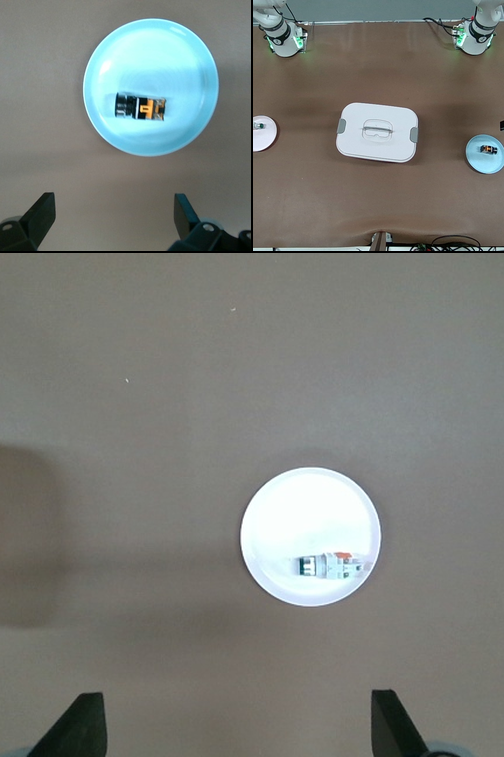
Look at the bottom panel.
<question>How far are the fingers' ends from the green cap located at <331, 566>? Tell me briefly.</question>
<answer>About 16.9 in straight-line.</answer>
